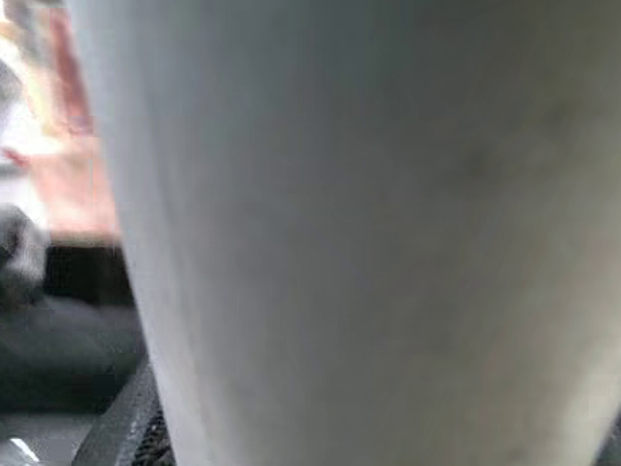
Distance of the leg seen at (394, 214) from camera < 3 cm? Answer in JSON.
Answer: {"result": false}
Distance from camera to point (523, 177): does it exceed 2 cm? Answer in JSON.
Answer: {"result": true}
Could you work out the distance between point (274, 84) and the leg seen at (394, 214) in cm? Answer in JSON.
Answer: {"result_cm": 1.5}
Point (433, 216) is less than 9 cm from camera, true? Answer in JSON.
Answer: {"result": true}
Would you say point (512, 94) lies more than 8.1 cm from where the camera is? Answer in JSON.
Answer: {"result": false}
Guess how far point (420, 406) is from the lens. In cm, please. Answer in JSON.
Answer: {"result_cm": 5.2}
